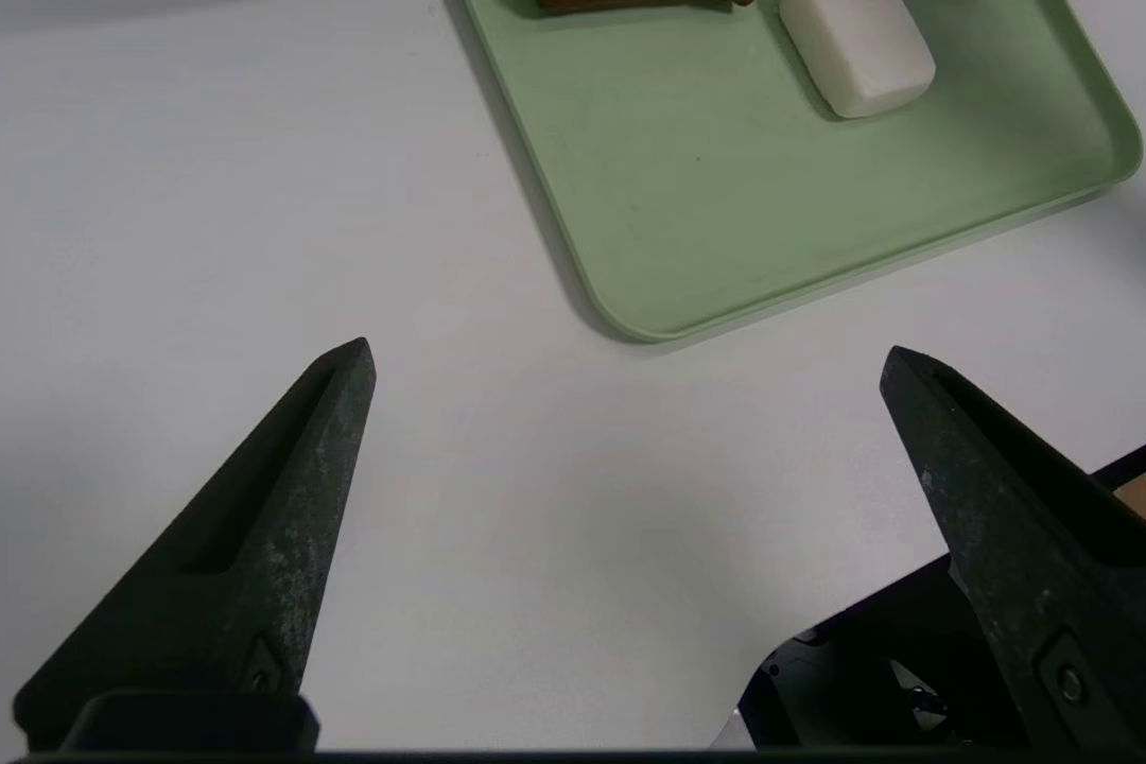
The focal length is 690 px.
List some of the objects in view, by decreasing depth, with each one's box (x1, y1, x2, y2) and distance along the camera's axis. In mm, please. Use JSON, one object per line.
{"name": "white block", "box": [779, 0, 936, 118], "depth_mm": 357}
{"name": "green tray", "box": [469, 0, 1142, 341], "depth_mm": 348}

